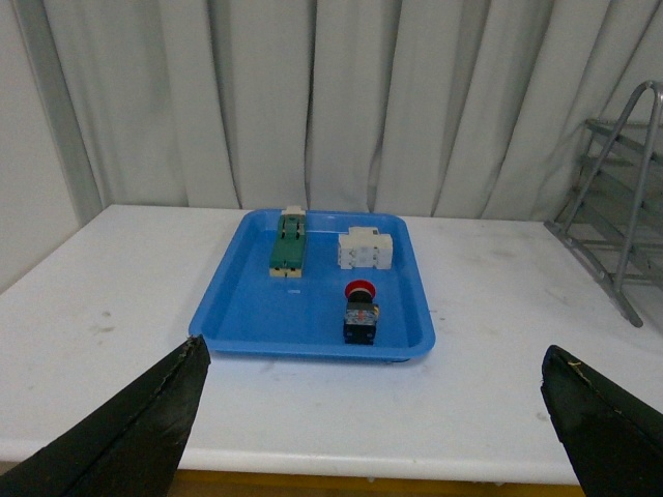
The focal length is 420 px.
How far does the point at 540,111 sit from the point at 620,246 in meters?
0.23

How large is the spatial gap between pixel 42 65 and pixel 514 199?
2.495 feet

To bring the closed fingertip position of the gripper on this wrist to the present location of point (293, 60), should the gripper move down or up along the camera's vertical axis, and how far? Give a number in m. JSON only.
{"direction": "up", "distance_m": 0.300}

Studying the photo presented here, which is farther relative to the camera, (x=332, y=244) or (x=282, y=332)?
(x=332, y=244)

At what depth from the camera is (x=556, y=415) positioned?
9.3cm

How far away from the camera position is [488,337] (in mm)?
486

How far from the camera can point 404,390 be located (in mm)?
416

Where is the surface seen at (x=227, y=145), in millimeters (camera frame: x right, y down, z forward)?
(-172, -181, 683)

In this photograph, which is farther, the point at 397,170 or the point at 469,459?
the point at 397,170

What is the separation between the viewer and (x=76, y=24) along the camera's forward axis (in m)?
0.58

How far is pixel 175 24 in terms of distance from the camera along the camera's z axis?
570 mm

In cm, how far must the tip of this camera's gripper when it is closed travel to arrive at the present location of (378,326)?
40.1

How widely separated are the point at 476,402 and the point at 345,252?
260 mm

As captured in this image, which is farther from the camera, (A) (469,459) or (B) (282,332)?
(B) (282,332)

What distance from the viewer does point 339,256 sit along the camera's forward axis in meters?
0.59

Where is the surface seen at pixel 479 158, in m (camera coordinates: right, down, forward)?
(0.241, -0.156, 0.671)

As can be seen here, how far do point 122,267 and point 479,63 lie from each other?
58.6 cm

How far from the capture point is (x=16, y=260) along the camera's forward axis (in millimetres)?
560

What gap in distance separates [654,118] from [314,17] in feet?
1.45

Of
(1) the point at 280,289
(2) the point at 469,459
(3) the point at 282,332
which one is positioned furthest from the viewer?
(1) the point at 280,289

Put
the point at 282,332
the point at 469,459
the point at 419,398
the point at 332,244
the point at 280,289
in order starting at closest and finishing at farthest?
the point at 469,459, the point at 419,398, the point at 282,332, the point at 280,289, the point at 332,244

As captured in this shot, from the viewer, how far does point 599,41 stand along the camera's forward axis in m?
0.57

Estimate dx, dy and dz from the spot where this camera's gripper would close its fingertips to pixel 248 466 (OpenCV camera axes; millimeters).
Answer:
(-79, 159, 248)

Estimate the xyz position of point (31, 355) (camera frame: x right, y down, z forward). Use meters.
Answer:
(-0.322, 0.109, 0.440)

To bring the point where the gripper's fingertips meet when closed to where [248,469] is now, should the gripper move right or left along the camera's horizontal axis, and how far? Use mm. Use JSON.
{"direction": "left", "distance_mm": 80}

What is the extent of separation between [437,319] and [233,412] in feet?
0.87

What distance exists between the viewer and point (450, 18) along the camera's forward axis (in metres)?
0.55
